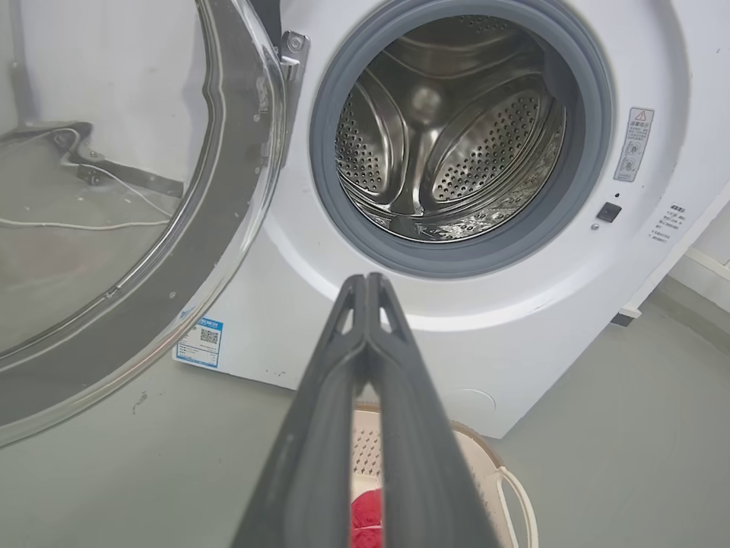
Prompt: From this vantage point, how far off is the surface at (201, 389)? (in cm) Roughly is fine.
Response: 64 cm

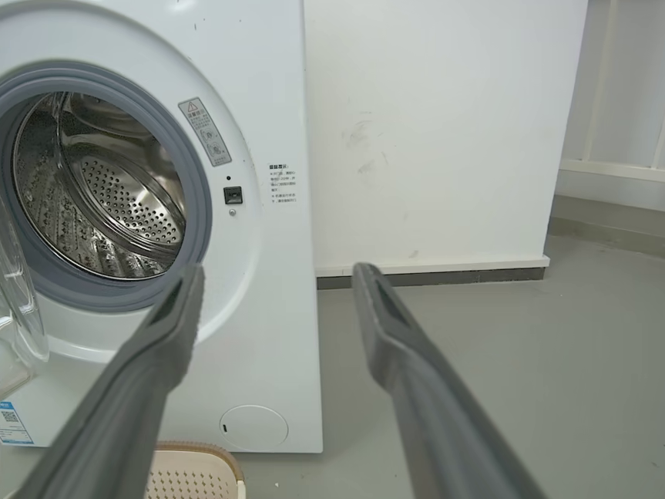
Prompt: From this vantage point, how far off is the surface at (451, 338)? (in cm) Roughly is fine.
Response: 98 cm

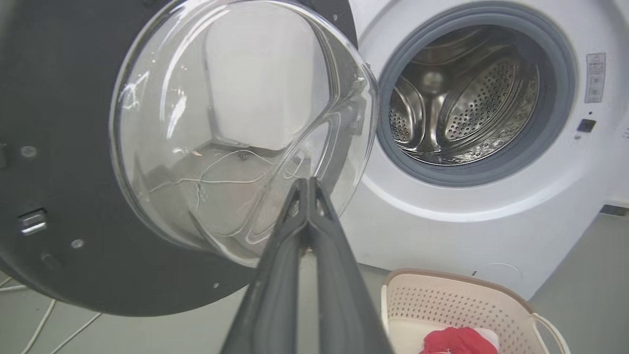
Prompt: From this vantage point, how far off is the surface at (392, 213)? (in cm) Roughly is fine.
Response: 58 cm

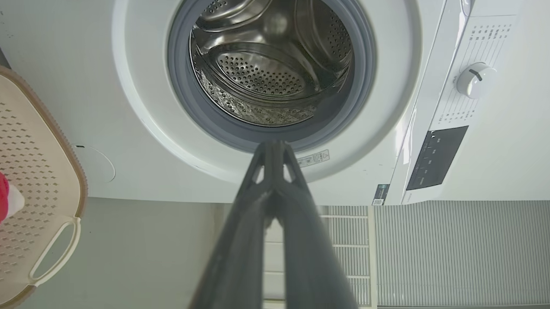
Prompt: From this vantage point, how far off is the surface at (343, 197)? (in cm) Roughly is fine.
Response: 59 cm

